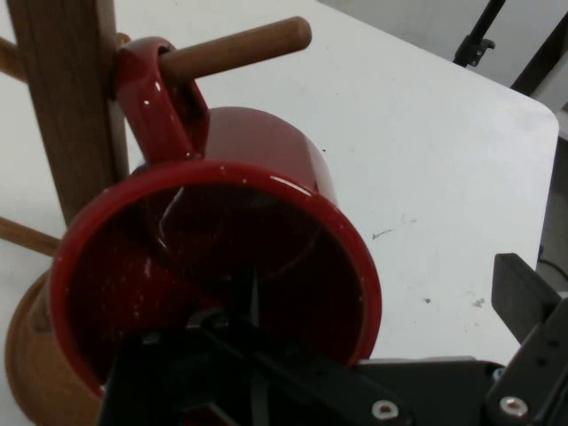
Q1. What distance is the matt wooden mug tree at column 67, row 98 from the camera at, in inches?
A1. 6.3 in

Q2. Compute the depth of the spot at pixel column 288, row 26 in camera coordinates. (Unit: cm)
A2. 15.9 cm

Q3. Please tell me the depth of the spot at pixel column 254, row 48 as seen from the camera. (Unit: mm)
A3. 161 mm

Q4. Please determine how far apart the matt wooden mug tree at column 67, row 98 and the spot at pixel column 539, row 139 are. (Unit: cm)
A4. 55.0 cm

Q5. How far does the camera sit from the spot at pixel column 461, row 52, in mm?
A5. 770 mm

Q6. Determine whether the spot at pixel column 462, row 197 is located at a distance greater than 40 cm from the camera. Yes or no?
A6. Yes

